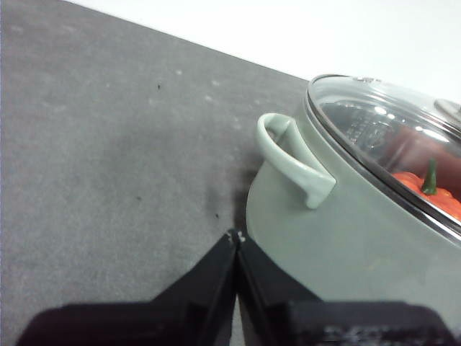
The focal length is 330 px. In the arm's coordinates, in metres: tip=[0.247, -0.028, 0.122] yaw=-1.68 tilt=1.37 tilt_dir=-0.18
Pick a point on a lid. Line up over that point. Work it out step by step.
Lid: at (374, 122)
Spot straight below the gripper: below the image
Gap right in the image ≈ 0.143 m
Gap up in the image ≈ 0.205 m
Image right, in the arm's axes = (cos(yaw), sin(yaw)) = (cos(-1.68), sin(-1.68)) = (-0.109, -0.994)
Image up, in the arm's axes = (-sin(yaw), cos(yaw)) = (0.994, -0.109)
Move = gap right × image right + gap up × image up = 0.143 × (-0.109, -0.994) + 0.205 × (0.994, -0.109) = (0.188, -0.164) m
New position = tip + move = (0.247, -0.028) + (0.188, -0.164) = (0.435, -0.192) m
Distance to move = √(0.188² + (-0.164)²) = 0.249 m
Lined up before moving (within 0.02 m)? 0.249 ≥ 0.02, so no
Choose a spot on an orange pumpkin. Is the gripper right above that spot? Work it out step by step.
Orange pumpkin: at (432, 193)
Spot straight below the gripper: below the image
Gap right in the image ≈ 0.167 m
Gap up in the image ≈ 0.115 m
Image right, in the arm's axes = (cos(yaw), sin(yaw)) = (cos(-1.68), sin(-1.68)) = (-0.109, -0.994)
Image up, in the arm's axes = (-sin(yaw), cos(yaw)) = (0.994, -0.109)
Move = gap right × image right + gap up × image up = 0.167 × (-0.109, -0.994) + 0.115 × (0.994, -0.109) = (0.096, -0.179) m
New position = tip + move = (0.247, -0.028) + (0.096, -0.179) = (0.343, -0.207) m
Distance to move = √(0.096² + (-0.179)²) = 0.203 m
Lined up (within 0.02 m)? 0.203 ≥ 0.02, so no
